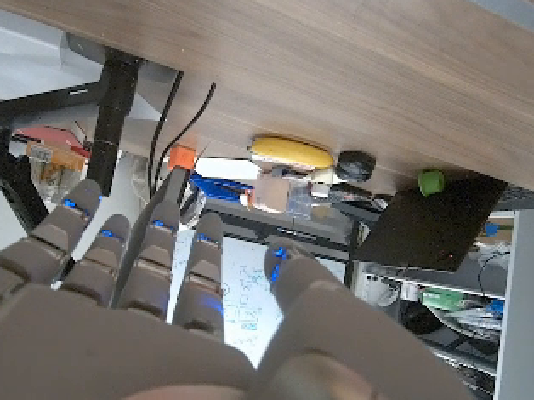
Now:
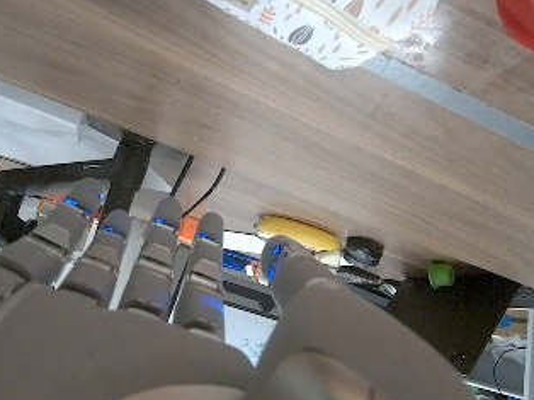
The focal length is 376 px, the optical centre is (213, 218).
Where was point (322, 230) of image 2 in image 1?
[314, 147]
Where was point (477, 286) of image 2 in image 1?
[465, 191]
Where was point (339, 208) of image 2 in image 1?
[331, 118]
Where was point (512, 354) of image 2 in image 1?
[496, 260]
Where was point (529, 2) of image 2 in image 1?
out of view
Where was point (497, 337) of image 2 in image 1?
[483, 245]
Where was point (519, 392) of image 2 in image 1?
[502, 295]
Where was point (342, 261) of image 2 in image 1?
[335, 178]
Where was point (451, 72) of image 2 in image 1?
out of view
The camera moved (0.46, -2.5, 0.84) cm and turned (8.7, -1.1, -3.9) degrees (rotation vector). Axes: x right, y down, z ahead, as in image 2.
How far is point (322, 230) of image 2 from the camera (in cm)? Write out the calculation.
Same point in image 1: (314, 147)
Lens distortion: small, but non-square pixels can throw off triangulation
Depth ~ 76.9 cm
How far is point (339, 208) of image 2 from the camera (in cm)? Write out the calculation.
Same point in image 1: (331, 118)
Lens distortion: small, but non-square pixels can throw off triangulation
Depth ~ 53.7 cm
